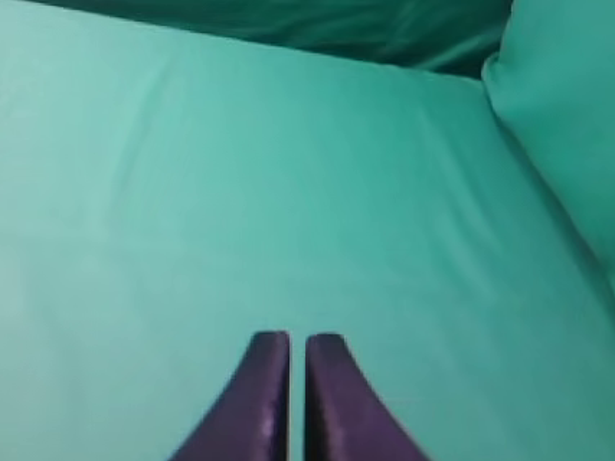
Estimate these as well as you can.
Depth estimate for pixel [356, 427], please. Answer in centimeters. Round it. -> 9 cm
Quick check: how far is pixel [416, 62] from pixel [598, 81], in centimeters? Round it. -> 30 cm
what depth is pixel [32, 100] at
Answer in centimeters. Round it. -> 55 cm
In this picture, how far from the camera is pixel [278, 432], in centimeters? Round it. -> 9 cm
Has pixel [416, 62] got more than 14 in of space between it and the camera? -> yes
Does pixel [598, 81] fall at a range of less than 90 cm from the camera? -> yes
